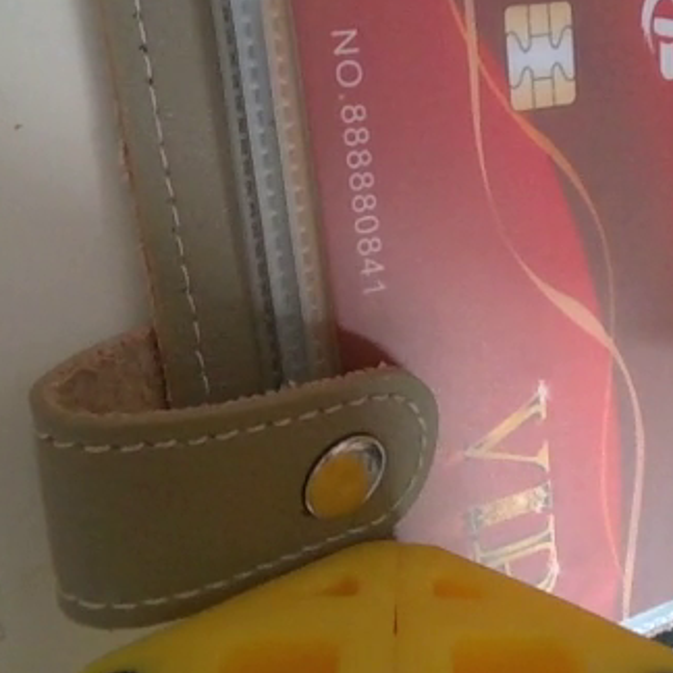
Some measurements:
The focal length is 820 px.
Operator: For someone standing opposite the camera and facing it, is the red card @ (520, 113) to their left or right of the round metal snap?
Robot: left
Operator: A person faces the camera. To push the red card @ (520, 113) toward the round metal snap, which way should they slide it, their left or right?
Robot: right
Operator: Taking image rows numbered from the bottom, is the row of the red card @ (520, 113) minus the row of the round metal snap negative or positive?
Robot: positive
